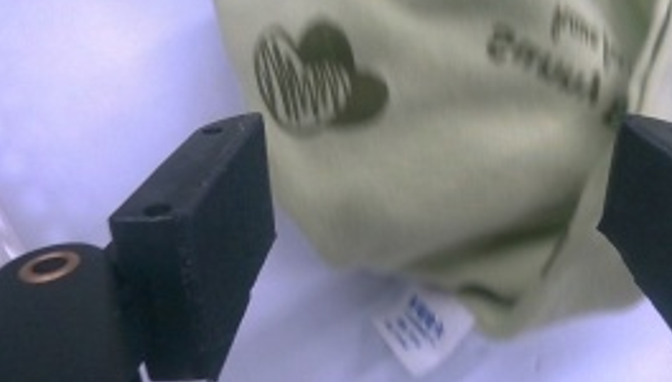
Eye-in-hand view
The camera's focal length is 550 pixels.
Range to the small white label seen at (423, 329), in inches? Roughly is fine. Its depth is about 6 in.
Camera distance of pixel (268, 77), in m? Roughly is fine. Approximately 0.12 m.
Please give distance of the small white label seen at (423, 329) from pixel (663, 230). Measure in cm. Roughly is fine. Just about 9 cm.
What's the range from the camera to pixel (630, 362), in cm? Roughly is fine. The depth is 16 cm.
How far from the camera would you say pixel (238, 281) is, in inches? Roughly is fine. 4 in.
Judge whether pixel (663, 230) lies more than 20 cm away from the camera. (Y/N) N
